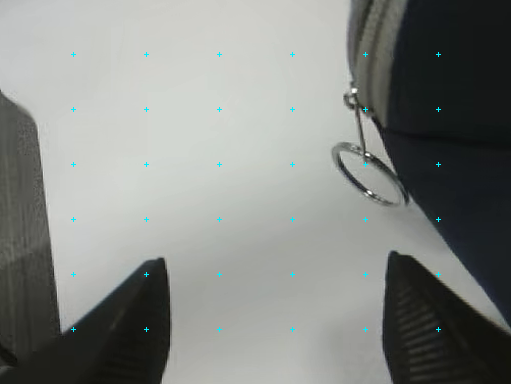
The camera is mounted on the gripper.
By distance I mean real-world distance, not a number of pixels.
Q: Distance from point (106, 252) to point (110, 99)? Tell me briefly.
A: About 11.1 centimeters.
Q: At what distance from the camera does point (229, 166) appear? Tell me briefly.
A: Point (229, 166) sits about 27.1 centimeters away.
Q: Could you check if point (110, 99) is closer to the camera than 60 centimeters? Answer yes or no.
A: yes
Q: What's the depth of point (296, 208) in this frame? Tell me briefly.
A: It's 24.6 centimeters away.
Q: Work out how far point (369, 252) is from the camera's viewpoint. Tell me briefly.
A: Estimated at 22.3 centimeters.
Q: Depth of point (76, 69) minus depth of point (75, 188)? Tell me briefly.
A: Roughly 5.7 centimeters farther from the camera.
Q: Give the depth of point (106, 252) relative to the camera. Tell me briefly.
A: I'd say 26.6 centimeters.
